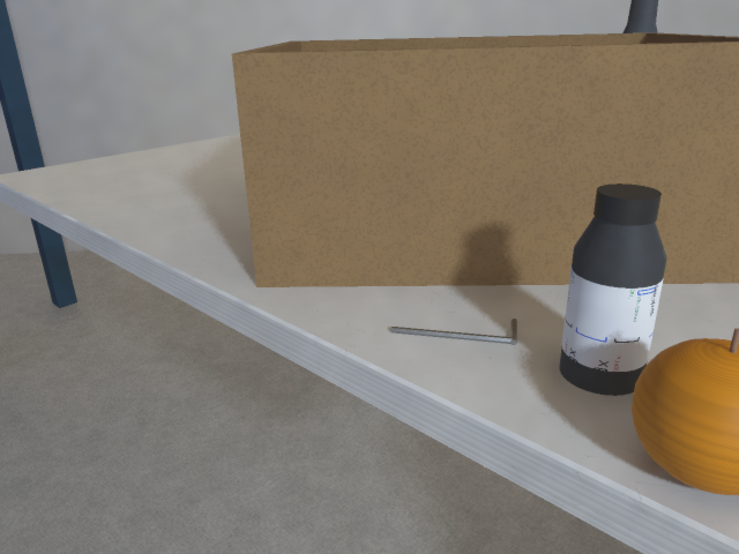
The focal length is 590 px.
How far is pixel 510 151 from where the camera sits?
16.30 inches

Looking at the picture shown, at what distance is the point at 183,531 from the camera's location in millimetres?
1414

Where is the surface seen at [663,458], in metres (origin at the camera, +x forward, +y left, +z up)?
(0.245, -0.121, -0.075)

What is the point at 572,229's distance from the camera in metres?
0.435

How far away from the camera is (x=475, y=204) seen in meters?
0.430

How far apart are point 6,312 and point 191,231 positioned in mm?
2385

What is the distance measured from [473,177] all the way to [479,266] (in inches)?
2.71

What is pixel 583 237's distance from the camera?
1.017 ft

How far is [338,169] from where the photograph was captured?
16.63 inches

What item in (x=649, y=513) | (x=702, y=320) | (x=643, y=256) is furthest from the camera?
(x=702, y=320)

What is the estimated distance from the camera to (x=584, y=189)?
42.3 cm

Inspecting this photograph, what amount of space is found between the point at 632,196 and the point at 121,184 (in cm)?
66.6

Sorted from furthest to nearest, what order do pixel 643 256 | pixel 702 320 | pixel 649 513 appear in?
pixel 702 320 > pixel 643 256 > pixel 649 513

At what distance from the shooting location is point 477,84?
39.7cm

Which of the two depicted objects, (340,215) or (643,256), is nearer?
(643,256)

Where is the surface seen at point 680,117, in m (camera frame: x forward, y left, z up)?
(0.402, -0.210, 0.108)

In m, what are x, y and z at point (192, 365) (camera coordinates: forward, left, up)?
(2.104, 0.627, -0.313)

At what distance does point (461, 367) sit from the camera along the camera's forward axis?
349mm

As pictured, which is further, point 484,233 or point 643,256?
point 484,233

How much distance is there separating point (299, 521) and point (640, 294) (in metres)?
1.314

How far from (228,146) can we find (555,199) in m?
0.702

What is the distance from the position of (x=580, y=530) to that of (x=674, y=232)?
1.175 meters
